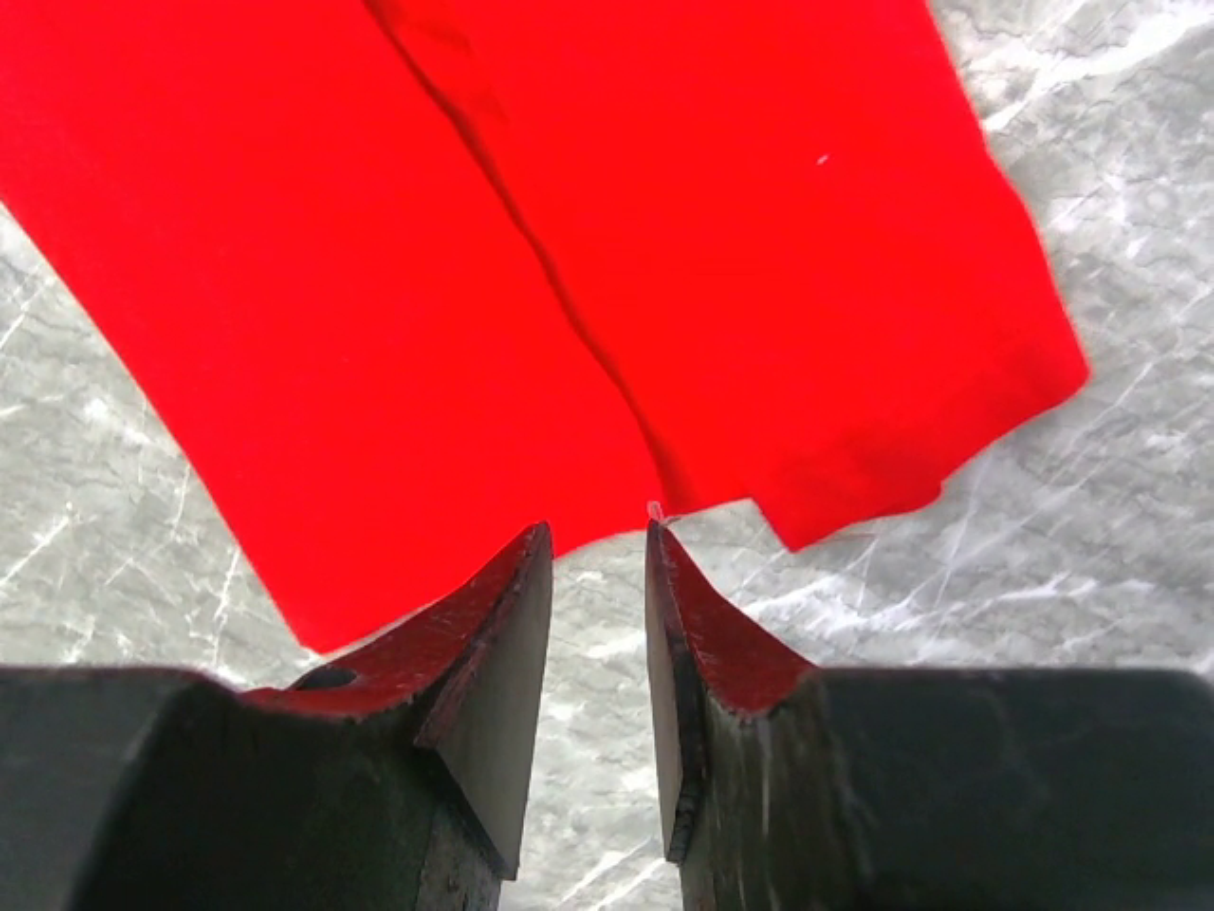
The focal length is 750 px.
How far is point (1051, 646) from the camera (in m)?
0.226
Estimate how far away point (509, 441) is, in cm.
22.1
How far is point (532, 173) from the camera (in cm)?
19.6
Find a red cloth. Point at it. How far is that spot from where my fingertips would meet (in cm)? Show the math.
Where the fingertips would meet: pixel (595, 544), depth ≈ 14.9 cm
Red cloth: pixel (588, 264), depth ≈ 20.2 cm
Forward = object depth - fingertip depth = 20.2 - 14.9 = 5.3 cm
Right of the fingertips ≈ -0.4 cm
Down from the fingertips ≈ -6.9 cm
Straight-line distance = √(forward² + right² + down²) = √(5.3² + (-0.4)² + (-6.9)²) = 8.7 cm
